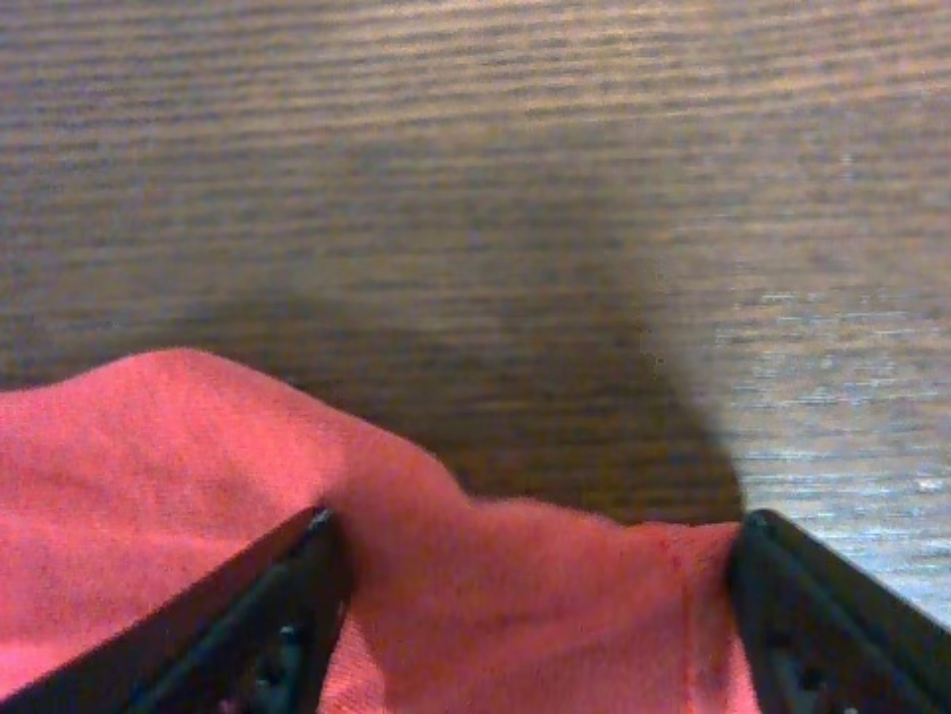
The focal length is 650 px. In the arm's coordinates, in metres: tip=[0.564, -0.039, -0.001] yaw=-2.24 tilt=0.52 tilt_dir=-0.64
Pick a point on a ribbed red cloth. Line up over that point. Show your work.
Ribbed red cloth: at (102, 478)
Going straight down, the gripper lands at: (533, 590)
Gap right in the image ~ -0.066 m
Gap up in the image ~ 0.016 m
Image right, in the arm's axes = (cos(yaw), sin(yaw)) = (cos(-2.24), sin(-2.24)) = (-0.620, -0.784)
Image up, in the arm's axes = (-sin(yaw), cos(yaw)) = (0.784, -0.620)
Move = gap right * image right + gap up * image up = -0.066 * (-0.620, -0.784) + 0.016 * (0.784, -0.620) = (0.053, 0.042) m
New position = tip + move = (0.564, -0.039) + (0.053, 0.042) = (0.617, 0.003) m
Length of the move = sqrt(0.053**2 + 0.042**2) = 0.068 m
Lined up before the move (within 0.02 m)? 0.068 >= 0.02, so no
